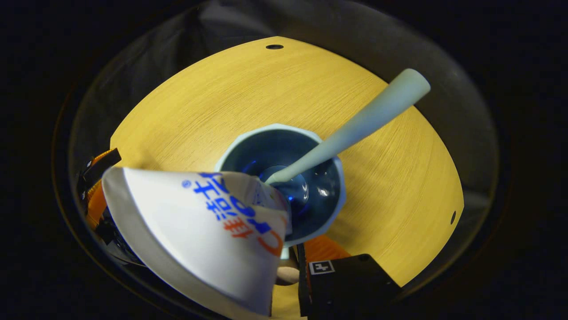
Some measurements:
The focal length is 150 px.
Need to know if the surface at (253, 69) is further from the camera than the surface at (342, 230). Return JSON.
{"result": true}
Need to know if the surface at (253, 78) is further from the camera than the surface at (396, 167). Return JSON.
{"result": true}
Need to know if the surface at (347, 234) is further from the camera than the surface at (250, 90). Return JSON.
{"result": false}
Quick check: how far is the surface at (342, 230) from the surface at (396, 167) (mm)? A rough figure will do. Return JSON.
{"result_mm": 145}
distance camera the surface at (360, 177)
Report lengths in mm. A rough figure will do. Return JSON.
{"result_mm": 178}
